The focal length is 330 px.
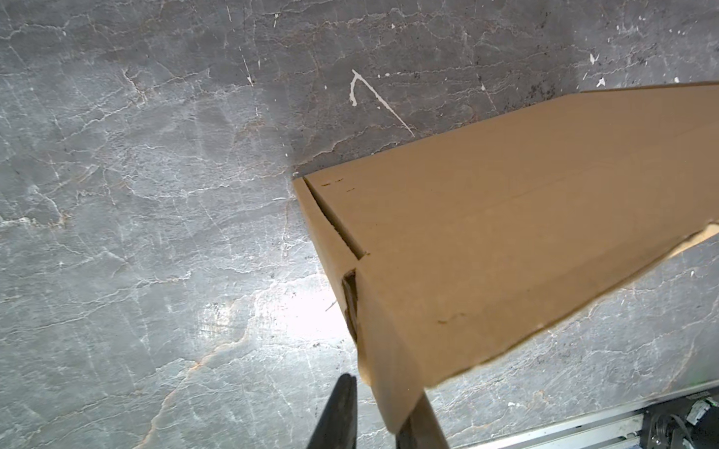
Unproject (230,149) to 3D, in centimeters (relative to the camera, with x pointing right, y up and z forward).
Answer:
(-9.2, 5.1, 24.0)

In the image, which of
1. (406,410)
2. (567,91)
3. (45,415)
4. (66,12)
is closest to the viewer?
(406,410)

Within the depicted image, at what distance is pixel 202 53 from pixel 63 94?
0.085 meters

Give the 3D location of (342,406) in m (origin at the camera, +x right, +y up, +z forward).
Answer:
(-0.004, -0.040, 0.082)

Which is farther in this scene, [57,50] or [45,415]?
[45,415]

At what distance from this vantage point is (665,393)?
0.431 meters

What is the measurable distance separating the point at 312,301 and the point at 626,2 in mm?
403

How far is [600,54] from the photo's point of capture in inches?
12.04

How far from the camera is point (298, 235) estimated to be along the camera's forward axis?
264 mm

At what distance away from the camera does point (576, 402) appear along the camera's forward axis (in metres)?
0.386

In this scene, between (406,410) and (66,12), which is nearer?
(406,410)

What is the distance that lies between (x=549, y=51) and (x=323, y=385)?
347 mm

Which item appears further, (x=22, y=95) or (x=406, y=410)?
(x=22, y=95)

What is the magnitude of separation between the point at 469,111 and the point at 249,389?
11.17 inches

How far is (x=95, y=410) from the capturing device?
9.93 inches

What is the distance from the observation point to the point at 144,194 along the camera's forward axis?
0.232 meters

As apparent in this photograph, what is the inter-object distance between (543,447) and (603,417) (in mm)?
92

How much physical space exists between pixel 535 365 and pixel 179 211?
370 millimetres

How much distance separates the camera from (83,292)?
235 mm

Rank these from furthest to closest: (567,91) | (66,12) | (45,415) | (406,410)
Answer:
(567,91), (45,415), (66,12), (406,410)

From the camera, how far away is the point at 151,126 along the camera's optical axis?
22.5cm

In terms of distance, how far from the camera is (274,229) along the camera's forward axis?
259 mm

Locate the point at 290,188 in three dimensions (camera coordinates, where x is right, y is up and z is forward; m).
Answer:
(-0.052, 0.026, 0.255)
